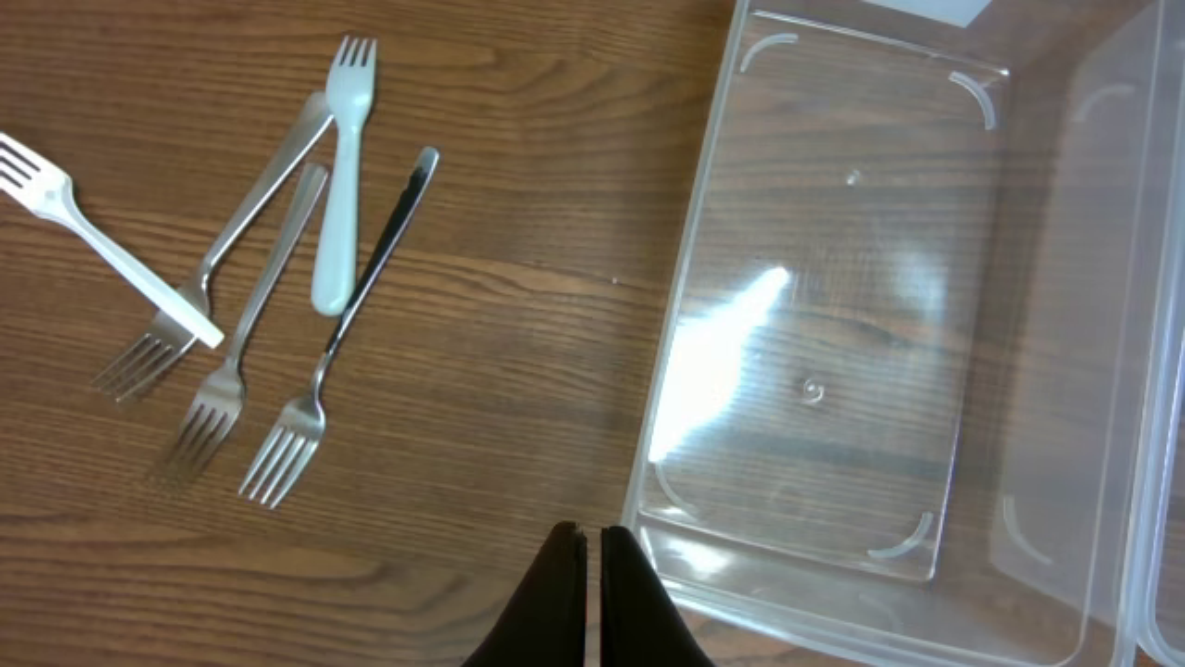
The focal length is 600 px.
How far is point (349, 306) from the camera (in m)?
0.32
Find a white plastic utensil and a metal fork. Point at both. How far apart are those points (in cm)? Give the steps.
White plastic utensil: pixel (352, 73), depth ≈ 32.6 cm
Metal fork: pixel (215, 408), depth ≈ 30.8 cm
Gap across the image ≈ 19.2 cm
Depth gap = 32.6 − 30.8 = 1.8 cm
Distance = √(gap across the image² + depth gap²) = √(19.2² + 1.8²) = 19.3 cm
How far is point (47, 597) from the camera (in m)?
0.29
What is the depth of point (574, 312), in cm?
31.9
